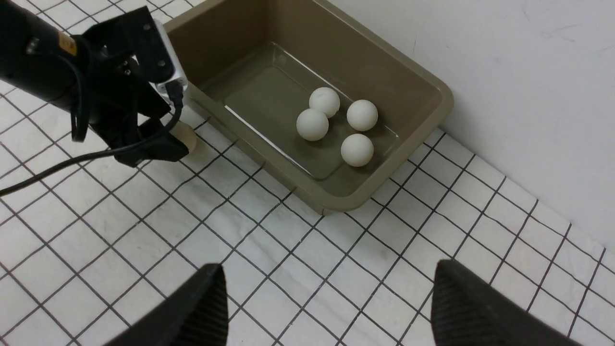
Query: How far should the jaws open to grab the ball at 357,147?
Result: I'd say 40 millimetres.
